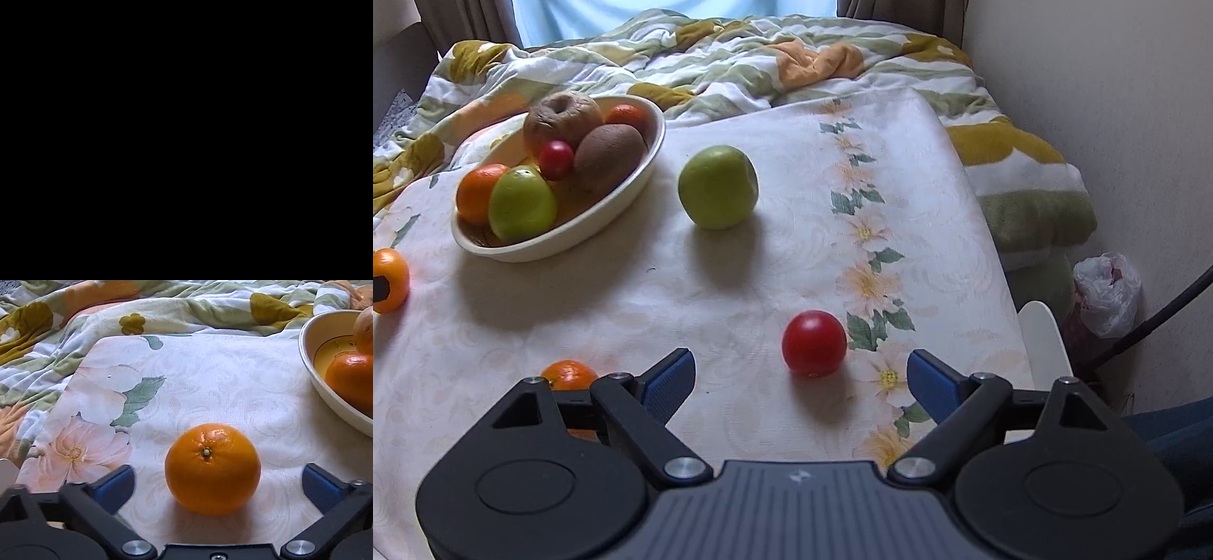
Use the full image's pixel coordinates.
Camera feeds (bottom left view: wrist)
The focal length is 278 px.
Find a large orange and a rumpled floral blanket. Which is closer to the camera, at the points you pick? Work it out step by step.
Large orange: at (213, 469), depth ≈ 14.4 cm
Rumpled floral blanket: at (106, 292), depth ≈ 70.5 cm
Depths: 14.4 < 70.5
Answer: large orange
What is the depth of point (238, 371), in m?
0.262
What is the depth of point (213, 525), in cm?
16.2
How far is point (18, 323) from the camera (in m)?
0.651
